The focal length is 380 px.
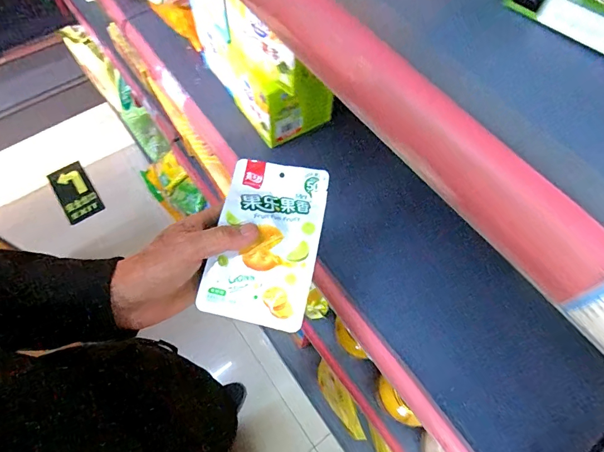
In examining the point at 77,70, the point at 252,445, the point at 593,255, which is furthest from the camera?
the point at 77,70

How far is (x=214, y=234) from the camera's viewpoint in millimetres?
333

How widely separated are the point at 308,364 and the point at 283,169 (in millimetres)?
831

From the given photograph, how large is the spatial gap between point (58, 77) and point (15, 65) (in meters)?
0.23

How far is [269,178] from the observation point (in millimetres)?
383

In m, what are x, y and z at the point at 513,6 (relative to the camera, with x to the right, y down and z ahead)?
(0.108, -0.112, 0.195)

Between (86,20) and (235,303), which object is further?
(86,20)

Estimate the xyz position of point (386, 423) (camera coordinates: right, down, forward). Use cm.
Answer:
(16.1, 37.5, 72.5)

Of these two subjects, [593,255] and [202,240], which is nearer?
[593,255]

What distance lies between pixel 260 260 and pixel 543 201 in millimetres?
237

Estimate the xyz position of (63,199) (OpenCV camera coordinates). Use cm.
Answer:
(-102.3, -11.6, 164.4)

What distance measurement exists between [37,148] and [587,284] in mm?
2072

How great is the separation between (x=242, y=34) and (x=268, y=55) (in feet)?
0.15

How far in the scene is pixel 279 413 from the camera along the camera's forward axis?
1293 mm

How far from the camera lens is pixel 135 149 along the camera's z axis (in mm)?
1710

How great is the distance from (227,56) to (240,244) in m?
0.32

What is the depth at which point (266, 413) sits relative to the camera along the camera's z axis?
4.258 feet

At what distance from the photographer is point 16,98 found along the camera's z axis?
1.66 m

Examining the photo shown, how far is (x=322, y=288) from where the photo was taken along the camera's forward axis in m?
0.49

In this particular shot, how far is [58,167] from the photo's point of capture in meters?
1.75

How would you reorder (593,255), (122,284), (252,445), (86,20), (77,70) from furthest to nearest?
(77,70) > (86,20) > (252,445) > (122,284) > (593,255)

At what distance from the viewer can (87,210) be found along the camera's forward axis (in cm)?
158.6

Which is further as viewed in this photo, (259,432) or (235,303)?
(259,432)
